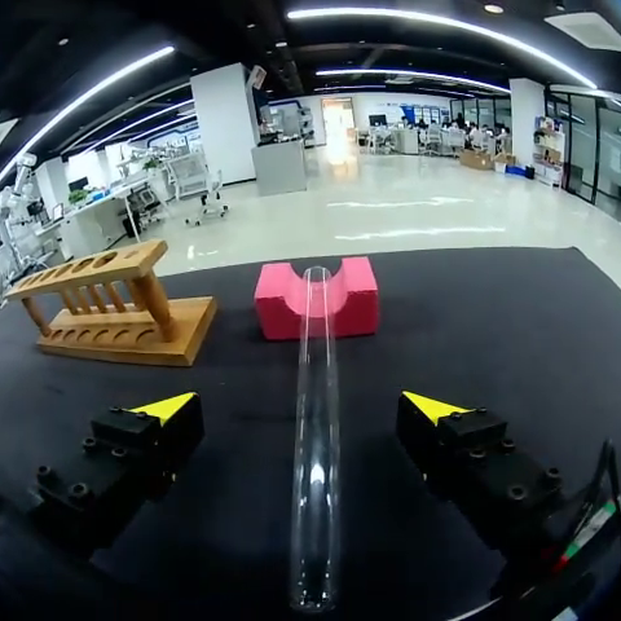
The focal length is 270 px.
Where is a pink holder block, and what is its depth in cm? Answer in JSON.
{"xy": [280, 311], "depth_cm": 17.9}
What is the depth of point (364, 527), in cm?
8.7
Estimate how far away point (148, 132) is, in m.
4.813
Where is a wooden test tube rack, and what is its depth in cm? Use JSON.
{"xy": [115, 304], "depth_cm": 22.1}
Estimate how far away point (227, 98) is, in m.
3.772
